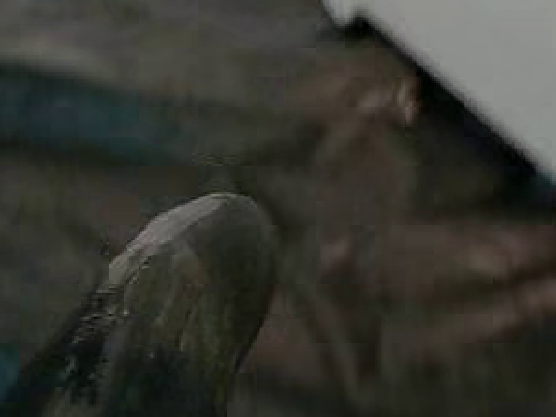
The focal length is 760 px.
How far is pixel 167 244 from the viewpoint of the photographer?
0.080 m

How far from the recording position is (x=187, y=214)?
0.293 feet

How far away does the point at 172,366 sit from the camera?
7.0 cm

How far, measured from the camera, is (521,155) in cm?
33.4

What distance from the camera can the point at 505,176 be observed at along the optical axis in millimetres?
326

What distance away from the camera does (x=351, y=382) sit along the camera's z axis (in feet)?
0.808

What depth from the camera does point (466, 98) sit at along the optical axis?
0.362m
